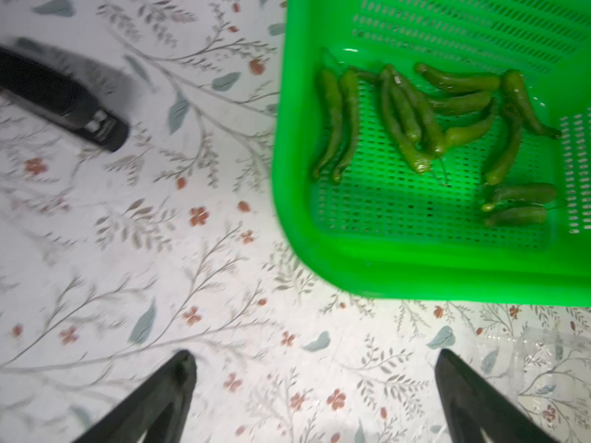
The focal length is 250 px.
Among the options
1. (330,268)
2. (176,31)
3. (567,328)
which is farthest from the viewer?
(567,328)

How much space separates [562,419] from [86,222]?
1.655 ft

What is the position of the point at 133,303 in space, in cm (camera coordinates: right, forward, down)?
(-12.9, 21.0, 6.2)

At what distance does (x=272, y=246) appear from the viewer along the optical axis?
23.1 cm

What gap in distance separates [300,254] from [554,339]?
33.7cm

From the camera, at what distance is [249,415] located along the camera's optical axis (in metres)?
0.21

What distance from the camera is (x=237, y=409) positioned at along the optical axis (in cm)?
21.0

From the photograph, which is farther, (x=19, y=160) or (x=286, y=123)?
(x=19, y=160)

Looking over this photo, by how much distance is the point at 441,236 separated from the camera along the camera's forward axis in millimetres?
253

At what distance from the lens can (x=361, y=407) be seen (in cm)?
22.3

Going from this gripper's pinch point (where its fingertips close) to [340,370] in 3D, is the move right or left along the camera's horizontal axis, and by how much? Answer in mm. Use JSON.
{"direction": "right", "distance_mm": 35}

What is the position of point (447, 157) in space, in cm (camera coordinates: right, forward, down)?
(17.0, 26.5, -6.6)

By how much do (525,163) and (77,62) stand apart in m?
0.48

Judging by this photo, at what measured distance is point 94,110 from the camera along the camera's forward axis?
0.617 ft

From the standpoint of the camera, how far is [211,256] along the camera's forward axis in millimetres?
223

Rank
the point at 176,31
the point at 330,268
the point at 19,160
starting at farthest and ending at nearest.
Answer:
1. the point at 176,31
2. the point at 19,160
3. the point at 330,268

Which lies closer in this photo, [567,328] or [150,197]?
[150,197]

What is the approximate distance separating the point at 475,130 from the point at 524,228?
0.13 m

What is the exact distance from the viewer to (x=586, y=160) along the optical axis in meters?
0.26

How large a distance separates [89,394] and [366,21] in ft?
1.25

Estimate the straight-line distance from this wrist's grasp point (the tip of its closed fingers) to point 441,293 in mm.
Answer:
94

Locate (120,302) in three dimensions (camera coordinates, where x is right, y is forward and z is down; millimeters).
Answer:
(-139, 209, 60)

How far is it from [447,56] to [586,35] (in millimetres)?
136

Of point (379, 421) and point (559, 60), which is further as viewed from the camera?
point (559, 60)

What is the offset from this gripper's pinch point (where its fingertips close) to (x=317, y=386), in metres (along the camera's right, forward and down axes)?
(0.014, 0.126, 0.087)

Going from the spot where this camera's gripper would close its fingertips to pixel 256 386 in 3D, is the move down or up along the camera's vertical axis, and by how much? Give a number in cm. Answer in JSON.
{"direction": "down", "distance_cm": 8.1}

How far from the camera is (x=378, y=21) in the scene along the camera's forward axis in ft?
0.78
